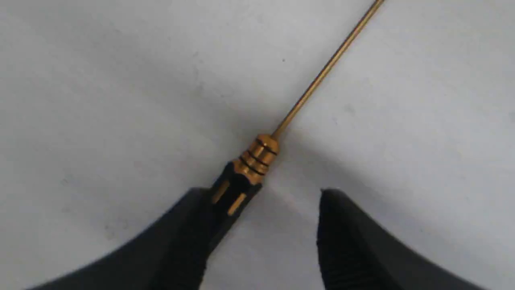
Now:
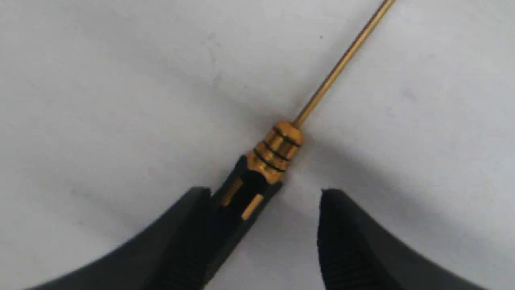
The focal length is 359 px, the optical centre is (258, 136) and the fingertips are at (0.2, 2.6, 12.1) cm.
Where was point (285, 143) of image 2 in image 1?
[265, 152]
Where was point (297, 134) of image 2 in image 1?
[275, 144]
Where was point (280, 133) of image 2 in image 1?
[261, 143]
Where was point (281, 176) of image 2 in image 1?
[261, 179]
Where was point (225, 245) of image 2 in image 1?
[213, 237]
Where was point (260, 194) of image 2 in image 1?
[244, 193]
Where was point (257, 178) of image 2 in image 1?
[242, 180]
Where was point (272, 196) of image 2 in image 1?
[253, 195]
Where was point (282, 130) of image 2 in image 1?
[262, 141]
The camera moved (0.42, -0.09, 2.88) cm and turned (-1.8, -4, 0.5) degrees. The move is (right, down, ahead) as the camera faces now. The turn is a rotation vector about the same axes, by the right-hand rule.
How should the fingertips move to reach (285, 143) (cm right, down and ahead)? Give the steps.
Same point in image 1: (265, 152)
Lens distortion: small
Without the rotation = (265, 152) rotated by (1.8, 4, -0.5) degrees = (290, 141)
Parallax in x = 290 - 285 = 5 px, too small to triangulate
Estimated depth ≈ 12.9 cm
Right of the camera = (x - centre x) · depth / focal length = (285 - 258) · 12.9 / 359 = 1.0 cm
Down from the camera = (y - centre y) · depth / focal length = (143 - 136) · 12.9 / 359 = 0.3 cm
Offset = (right, down, depth) - fingertips = (1.0, 0.3, 12.9) - (0.2, 2.6, 12.1) = (0.8, -2.3, 0.8) cm
Between the fingers? no
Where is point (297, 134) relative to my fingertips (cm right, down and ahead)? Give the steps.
Same point in image 1: (275, 144)
Lens distortion: small
Without the rotation = (275, 144) rotated by (1.8, 4, -0.5) degrees = (300, 132)
Parallax in x = 300 - 297 = 3 px, too small to triangulate
Estimated depth ≈ 12.9 cm
Right of the camera = (x - centre x) · depth / focal length = (297 - 258) · 12.9 / 359 = 1.4 cm
Down from the camera = (y - centre y) · depth / focal length = (134 - 136) · 12.9 / 359 = -0.1 cm
Offset = (right, down, depth) - fingertips = (1.4, -0.1, 12.9) - (0.2, 2.6, 12.1) = (1.2, -2.7, 0.8) cm
Between the fingers? no
